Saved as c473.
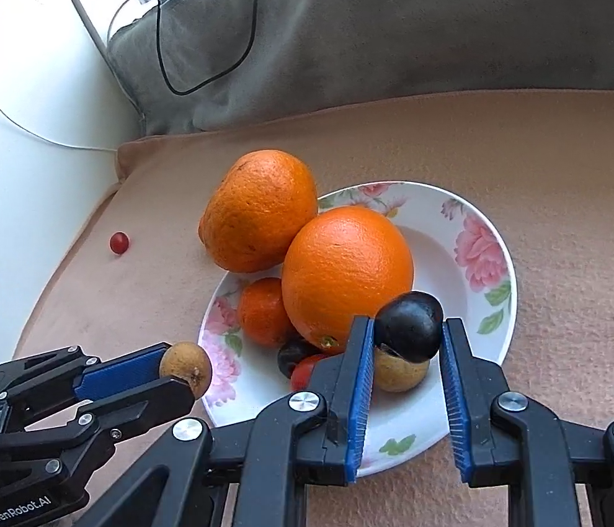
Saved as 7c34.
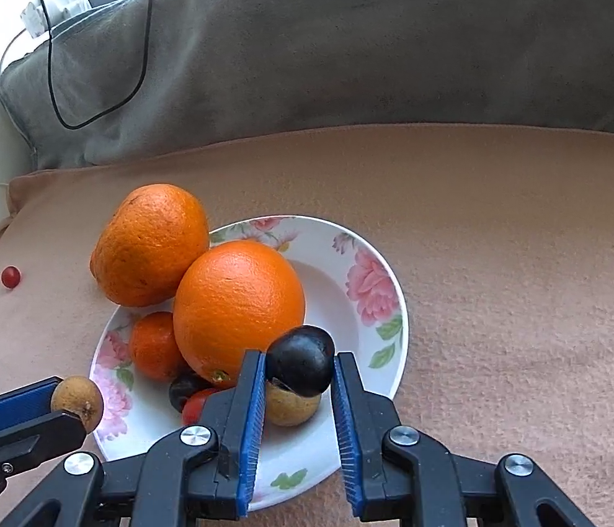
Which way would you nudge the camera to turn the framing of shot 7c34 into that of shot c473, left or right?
left

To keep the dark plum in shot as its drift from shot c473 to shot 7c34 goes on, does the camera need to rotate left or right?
left

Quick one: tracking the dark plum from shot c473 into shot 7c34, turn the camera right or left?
left

